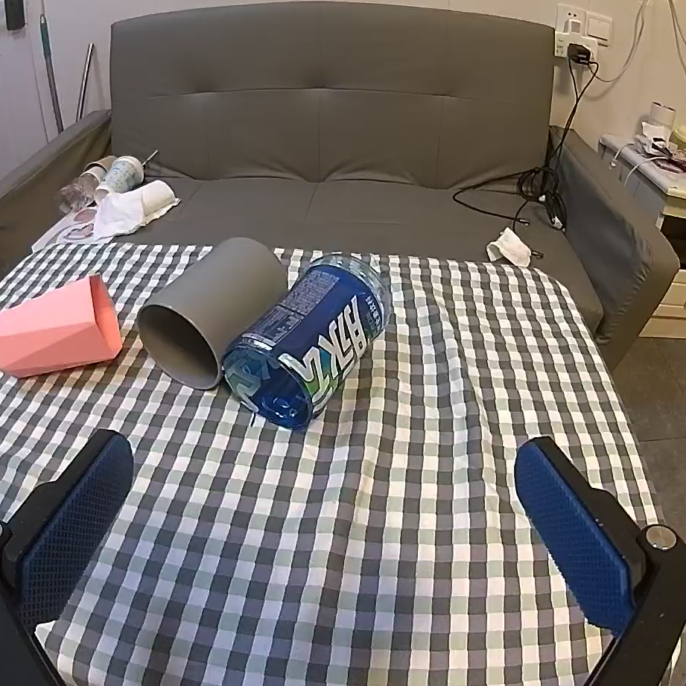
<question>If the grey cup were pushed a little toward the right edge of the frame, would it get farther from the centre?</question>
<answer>No.</answer>
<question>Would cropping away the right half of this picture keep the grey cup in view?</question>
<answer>Yes.</answer>
